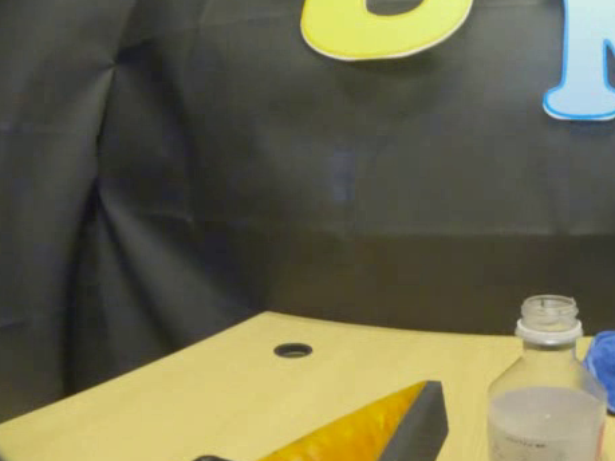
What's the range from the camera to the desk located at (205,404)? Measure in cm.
Roughly 50.8 cm.
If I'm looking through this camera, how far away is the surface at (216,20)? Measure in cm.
Roughly 82.9 cm.
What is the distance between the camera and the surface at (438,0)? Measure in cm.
Roughly 61.1 cm.
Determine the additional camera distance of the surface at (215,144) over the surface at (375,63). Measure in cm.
Roughly 16.1 cm.
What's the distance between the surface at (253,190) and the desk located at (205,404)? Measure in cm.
Roughly 43.3 cm.
